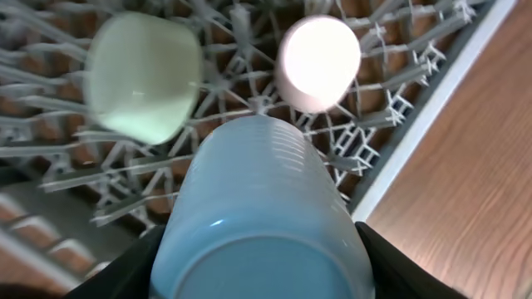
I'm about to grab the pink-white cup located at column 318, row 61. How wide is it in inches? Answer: Approximately 2.4 in.
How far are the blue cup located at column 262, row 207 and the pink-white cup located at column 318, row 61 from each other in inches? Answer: I get 6.1 in.
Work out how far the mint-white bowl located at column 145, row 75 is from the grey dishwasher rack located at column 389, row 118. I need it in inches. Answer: Looks like 9.6 in.
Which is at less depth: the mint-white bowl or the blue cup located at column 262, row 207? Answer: Should be the blue cup.
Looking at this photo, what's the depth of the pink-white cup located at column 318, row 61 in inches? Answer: I'd estimate 7.7 in.
